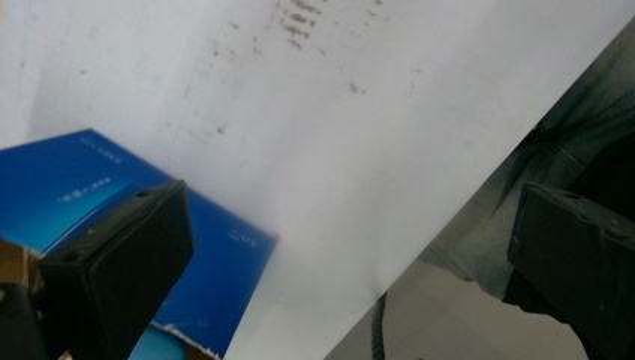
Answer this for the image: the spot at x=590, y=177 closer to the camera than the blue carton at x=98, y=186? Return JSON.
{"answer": false}
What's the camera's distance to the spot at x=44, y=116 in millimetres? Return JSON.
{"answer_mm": 362}
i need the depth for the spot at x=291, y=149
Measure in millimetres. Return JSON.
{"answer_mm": 338}
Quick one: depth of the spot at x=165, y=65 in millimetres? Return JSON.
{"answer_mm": 323}
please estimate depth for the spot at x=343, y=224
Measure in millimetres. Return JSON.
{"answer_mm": 362}
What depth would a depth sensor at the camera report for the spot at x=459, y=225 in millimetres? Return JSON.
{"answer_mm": 461}
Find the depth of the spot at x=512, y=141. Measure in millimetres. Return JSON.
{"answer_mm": 307}
